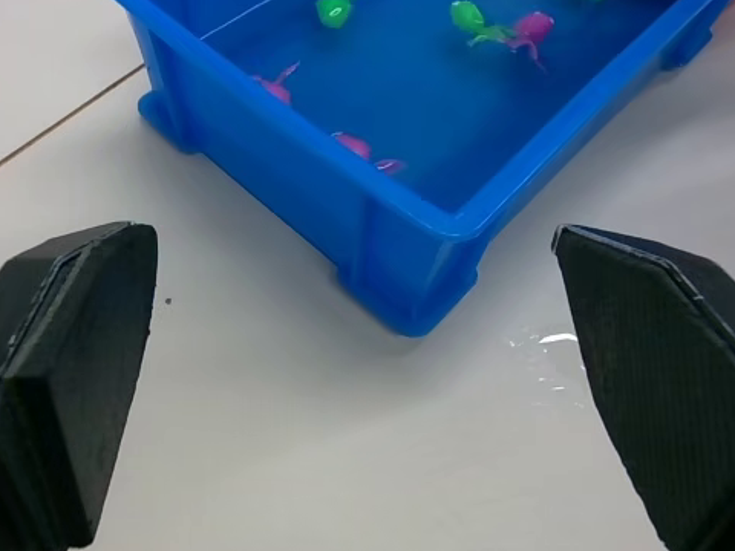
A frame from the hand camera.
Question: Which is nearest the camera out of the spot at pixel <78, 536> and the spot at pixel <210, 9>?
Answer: the spot at pixel <78, 536>

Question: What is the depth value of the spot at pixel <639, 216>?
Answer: 0.286m

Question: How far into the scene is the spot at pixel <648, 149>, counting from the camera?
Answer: 0.307m

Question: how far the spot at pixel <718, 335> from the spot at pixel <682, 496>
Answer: 0.020m

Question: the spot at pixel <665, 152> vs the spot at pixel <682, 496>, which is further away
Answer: the spot at pixel <665, 152>

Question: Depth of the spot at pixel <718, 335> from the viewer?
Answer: 0.067m

